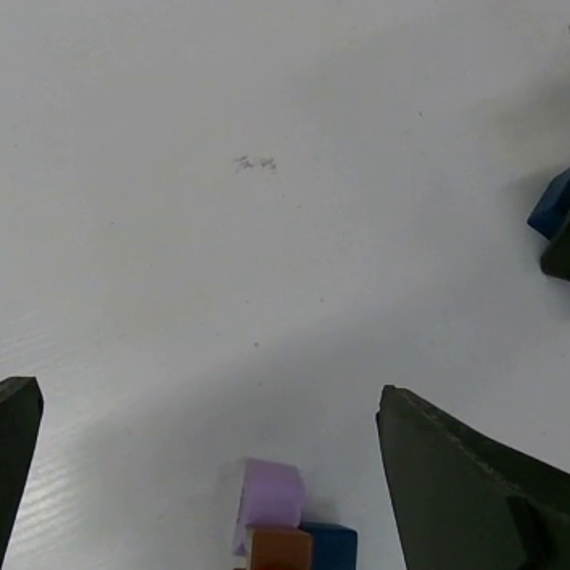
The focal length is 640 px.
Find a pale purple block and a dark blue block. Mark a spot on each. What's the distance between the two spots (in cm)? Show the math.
Pale purple block: pixel (271, 490), depth ≈ 33.2 cm
Dark blue block: pixel (546, 219), depth ≈ 40.1 cm
Offset in the image plane ≈ 23.7 cm
Depth offset = 40.1 − 33.2 = 6.9 cm
Straight-line distance = √(offset in the image plane² + depth offset²) = √(23.7² + 6.9²) = 24.7 cm
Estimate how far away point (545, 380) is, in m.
0.394
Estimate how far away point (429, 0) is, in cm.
44.0
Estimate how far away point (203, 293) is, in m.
0.374
